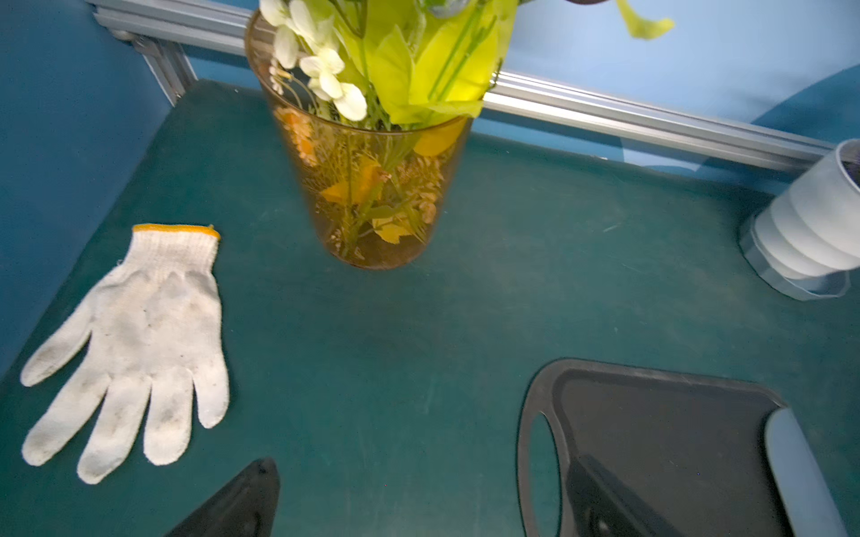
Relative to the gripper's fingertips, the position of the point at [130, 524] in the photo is lower.
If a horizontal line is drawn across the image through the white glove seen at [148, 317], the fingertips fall below it.
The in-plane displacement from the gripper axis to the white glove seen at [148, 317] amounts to 9 inches to the left and 2 inches down.
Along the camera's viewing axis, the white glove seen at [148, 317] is 10 inches out.
